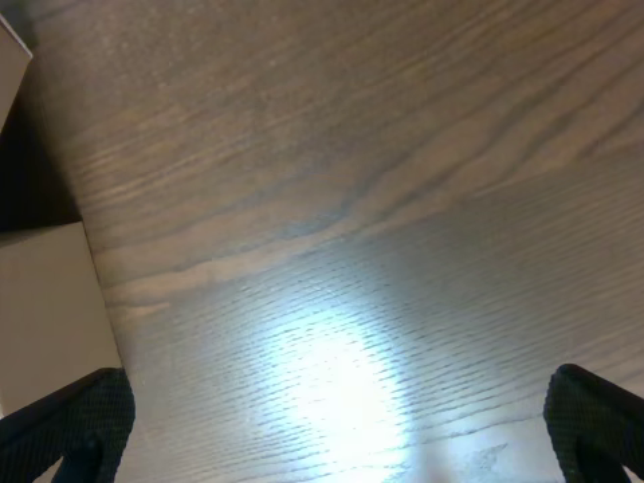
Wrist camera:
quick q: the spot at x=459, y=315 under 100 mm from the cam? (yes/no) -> no
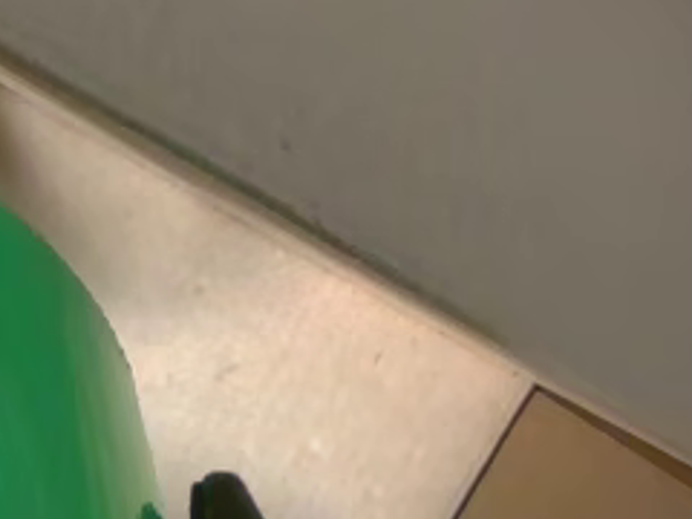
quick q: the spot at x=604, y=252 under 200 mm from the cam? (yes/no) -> yes
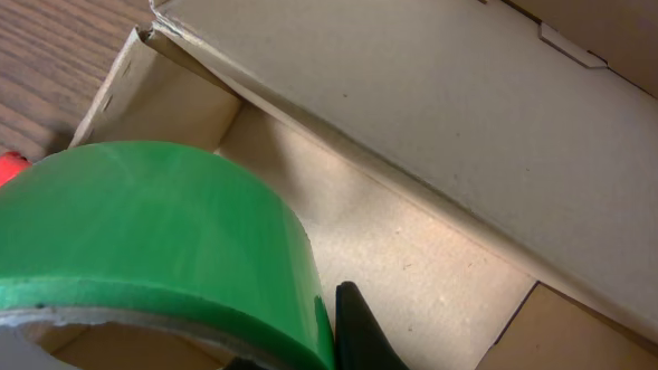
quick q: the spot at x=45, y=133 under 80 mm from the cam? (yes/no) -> no
